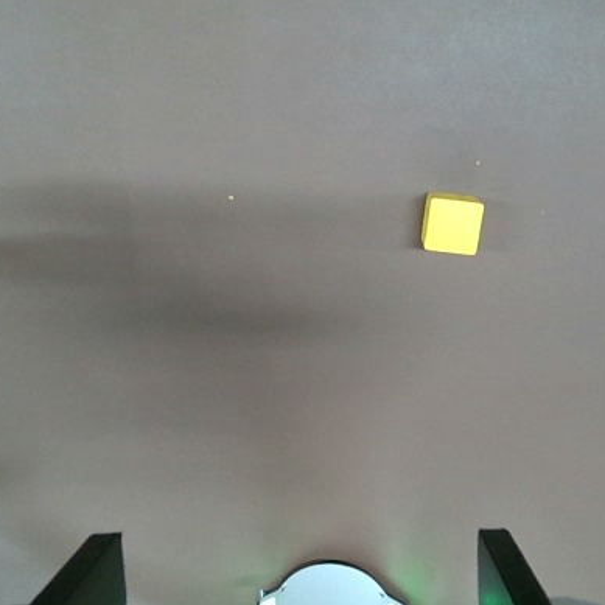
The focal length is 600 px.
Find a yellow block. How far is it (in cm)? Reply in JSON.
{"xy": [453, 215], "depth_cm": 55.8}
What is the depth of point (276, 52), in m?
0.567
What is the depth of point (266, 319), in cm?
65.6
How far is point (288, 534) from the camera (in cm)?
74.8
